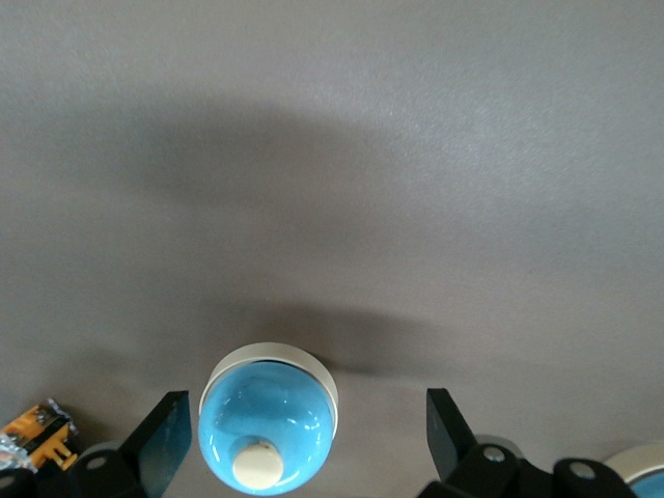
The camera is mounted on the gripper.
Which is the closer of the two, point [601, 381] or the blue bell at pixel [268, 432]?
blue bell at pixel [268, 432]
What distance separates point [422, 437] from the camera? Give it in inches. Just the number.
7.8
Say whether point [619, 164] is located less than 4.8 in from the camera that shot this. Write 1 for yes and 0 for no.
0
Depth to point [550, 435], please. Give it in inches. Just the number.
7.7
Quick sanity check: point [501, 228] more than 3 in out from the camera? Write 1 for yes and 0 for no.
1
Give me the direct distance from point [601, 381] to the blue bell at pixel [268, 432]. Give it in inches. Just the number.
6.1
Distance of point [550, 435] relative to point [619, 164]? Give it in inches. Just the number.
5.2
How far does point [501, 228] sit from point [422, 437]? Give it in inches. Just the number.
4.3
